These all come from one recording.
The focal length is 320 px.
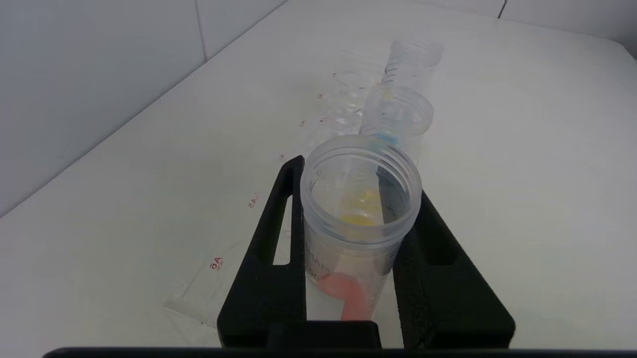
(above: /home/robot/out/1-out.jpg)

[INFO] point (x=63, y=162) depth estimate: 260 millimetres
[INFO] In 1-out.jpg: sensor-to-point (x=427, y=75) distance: 427 millimetres
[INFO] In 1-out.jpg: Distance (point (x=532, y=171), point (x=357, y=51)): 275 millimetres
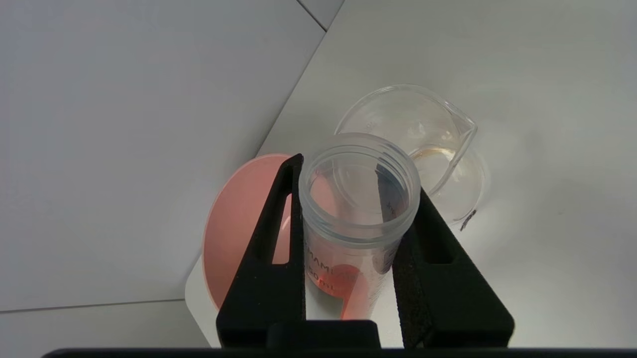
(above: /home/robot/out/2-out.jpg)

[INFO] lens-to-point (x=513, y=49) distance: 264 millimetres
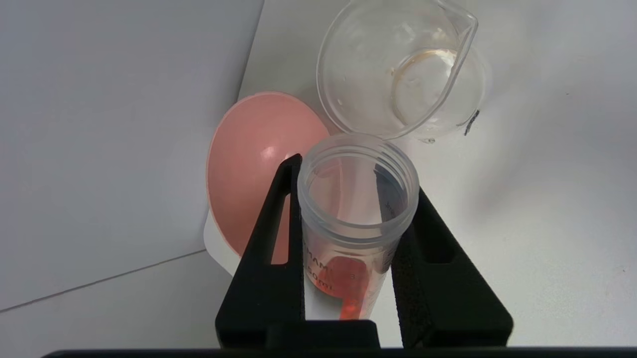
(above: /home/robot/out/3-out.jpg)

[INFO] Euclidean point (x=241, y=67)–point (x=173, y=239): 228 millimetres
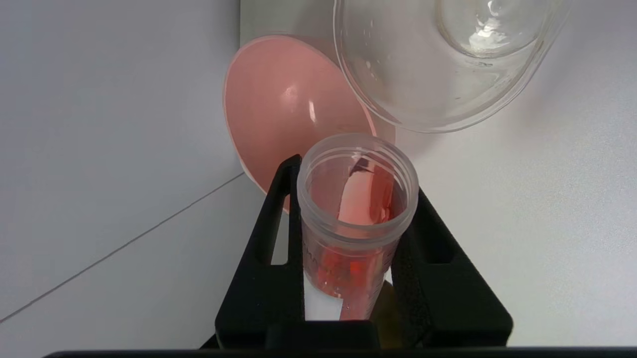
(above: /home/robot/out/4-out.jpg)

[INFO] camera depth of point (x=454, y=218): 277 millimetres
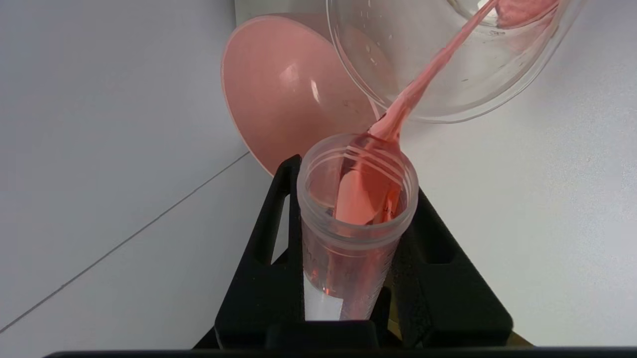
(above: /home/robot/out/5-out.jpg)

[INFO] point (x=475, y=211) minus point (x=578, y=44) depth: 105 millimetres
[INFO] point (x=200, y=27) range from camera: 288 millimetres
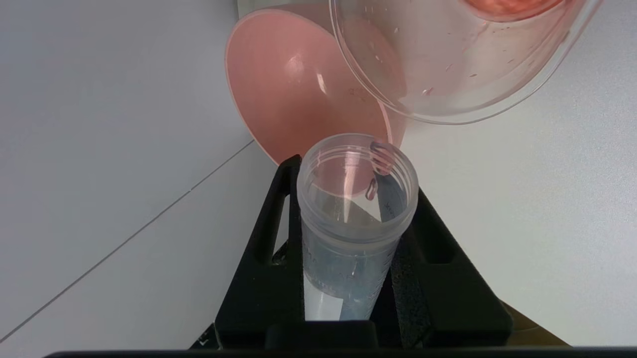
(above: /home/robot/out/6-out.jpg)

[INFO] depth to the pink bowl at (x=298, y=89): 288 millimetres
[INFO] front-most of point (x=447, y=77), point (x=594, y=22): Point (x=594, y=22)
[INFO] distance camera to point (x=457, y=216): 308 millimetres
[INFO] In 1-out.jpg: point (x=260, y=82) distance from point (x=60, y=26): 191 millimetres
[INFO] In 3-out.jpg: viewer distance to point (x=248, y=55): 366 millimetres
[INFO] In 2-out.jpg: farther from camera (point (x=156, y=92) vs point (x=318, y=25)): Point (x=318, y=25)
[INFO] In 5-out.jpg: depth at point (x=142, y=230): 368 millimetres
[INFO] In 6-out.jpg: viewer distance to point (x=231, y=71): 252 millimetres
